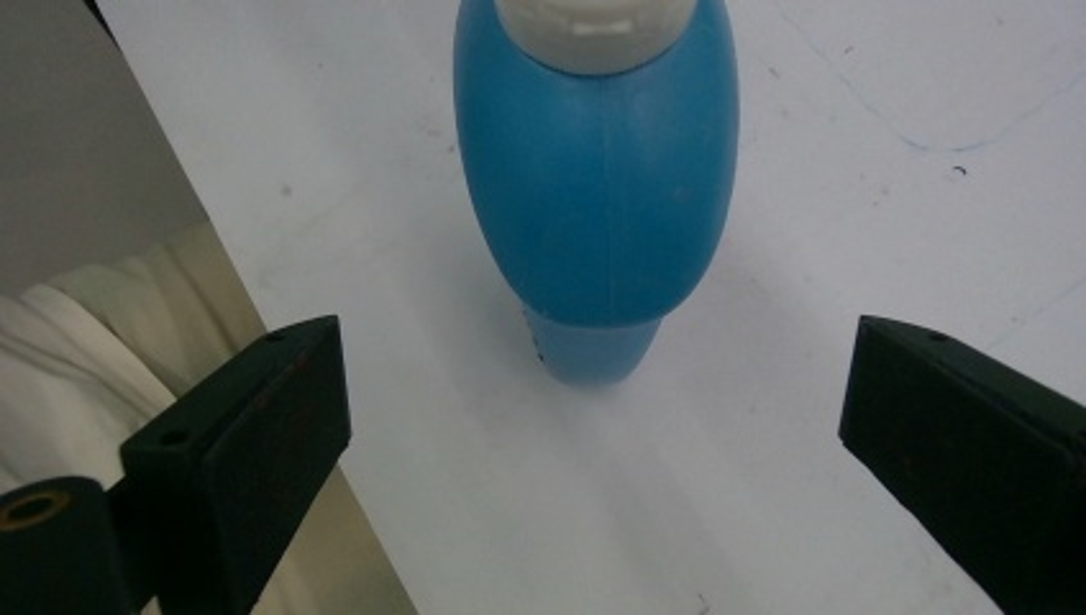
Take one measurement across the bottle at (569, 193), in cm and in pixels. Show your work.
Actual size ≈ 4.7 cm
Edge pixels: (470, 193), (731, 193)
Size in the image = 731 − 470 = 261 px
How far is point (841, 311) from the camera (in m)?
0.251
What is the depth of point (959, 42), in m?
0.280
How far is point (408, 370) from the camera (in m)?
0.254
